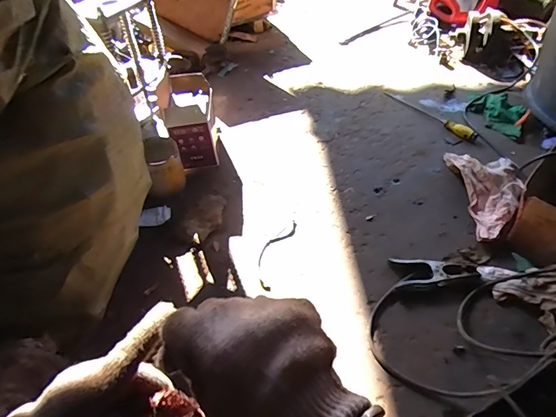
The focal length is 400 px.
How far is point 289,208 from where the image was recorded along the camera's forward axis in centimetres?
115.2

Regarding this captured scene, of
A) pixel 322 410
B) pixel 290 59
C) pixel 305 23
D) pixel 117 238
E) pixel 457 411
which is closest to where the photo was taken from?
pixel 322 410

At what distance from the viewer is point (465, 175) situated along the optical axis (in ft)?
3.64

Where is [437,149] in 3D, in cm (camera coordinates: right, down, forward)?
(50.9, -19.0, 129.0)

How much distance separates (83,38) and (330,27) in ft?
4.93

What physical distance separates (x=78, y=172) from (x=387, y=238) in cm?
74.5

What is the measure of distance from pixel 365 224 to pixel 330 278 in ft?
0.68

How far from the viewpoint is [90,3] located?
0.95 meters

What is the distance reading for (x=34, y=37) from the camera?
623mm

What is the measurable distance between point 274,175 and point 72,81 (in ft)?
2.16

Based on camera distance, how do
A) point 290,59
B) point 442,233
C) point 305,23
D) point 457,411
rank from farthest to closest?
point 305,23 > point 290,59 > point 442,233 > point 457,411

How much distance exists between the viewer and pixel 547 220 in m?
0.88

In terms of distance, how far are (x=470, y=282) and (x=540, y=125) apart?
2.206ft

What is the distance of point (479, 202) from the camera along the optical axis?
1.07m

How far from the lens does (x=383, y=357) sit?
0.83 m

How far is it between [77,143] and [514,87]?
1432 mm

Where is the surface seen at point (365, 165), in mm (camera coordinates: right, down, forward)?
(273, -135, 1257)

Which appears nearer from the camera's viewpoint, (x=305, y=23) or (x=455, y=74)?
(x=455, y=74)

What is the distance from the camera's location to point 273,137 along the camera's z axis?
1413 mm

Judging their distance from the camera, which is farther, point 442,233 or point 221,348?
point 442,233

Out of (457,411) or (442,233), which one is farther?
(442,233)

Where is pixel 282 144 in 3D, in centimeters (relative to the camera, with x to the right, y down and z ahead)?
(1.4, -22.2, 137.9)

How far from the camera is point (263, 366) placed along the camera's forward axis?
235 millimetres
